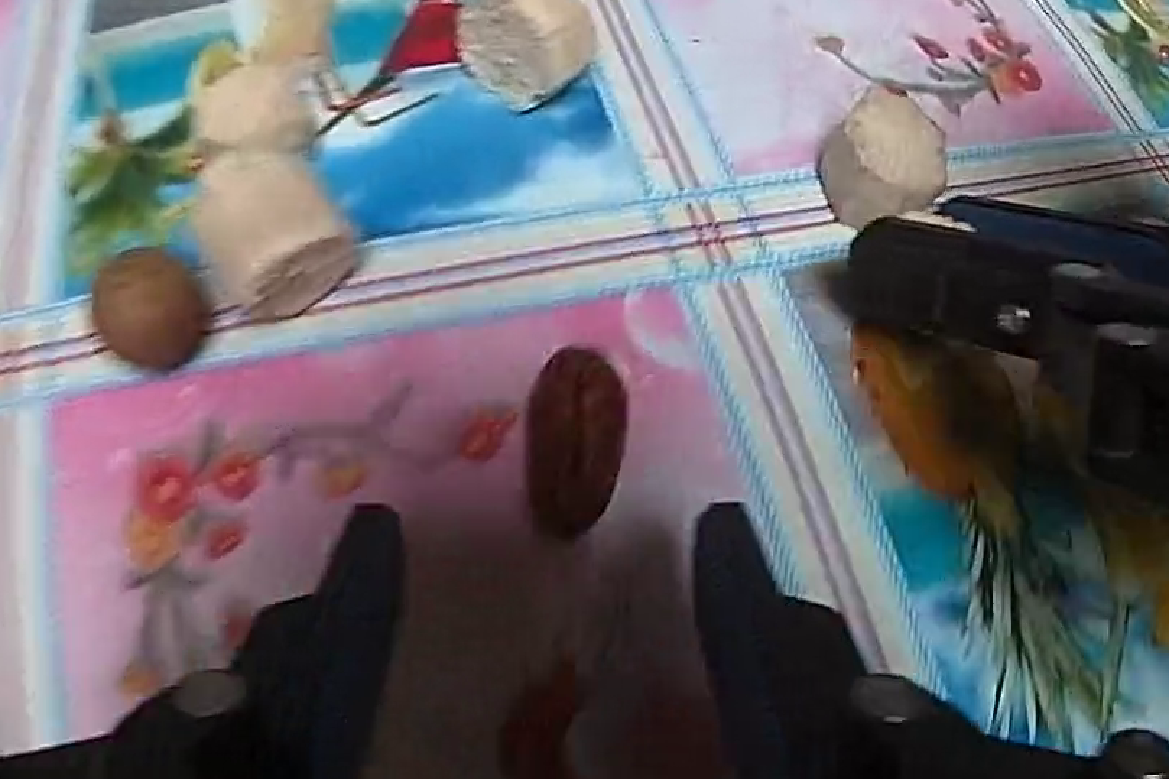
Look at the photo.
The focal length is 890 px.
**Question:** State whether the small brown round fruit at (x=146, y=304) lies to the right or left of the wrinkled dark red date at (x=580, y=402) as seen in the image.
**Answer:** Left

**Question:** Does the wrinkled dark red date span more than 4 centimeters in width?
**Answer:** Nope

